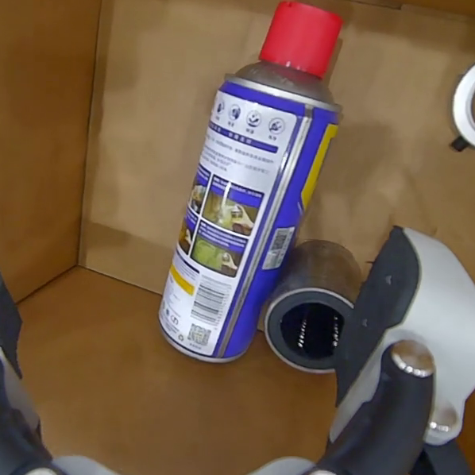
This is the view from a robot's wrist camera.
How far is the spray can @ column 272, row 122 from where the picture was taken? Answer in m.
about 0.169m
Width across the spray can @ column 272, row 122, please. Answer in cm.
about 5.9cm
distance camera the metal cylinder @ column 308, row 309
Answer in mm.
about 207mm
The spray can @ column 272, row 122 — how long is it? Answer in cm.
about 19.2cm
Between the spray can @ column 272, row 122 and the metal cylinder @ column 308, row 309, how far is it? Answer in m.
about 0.102m
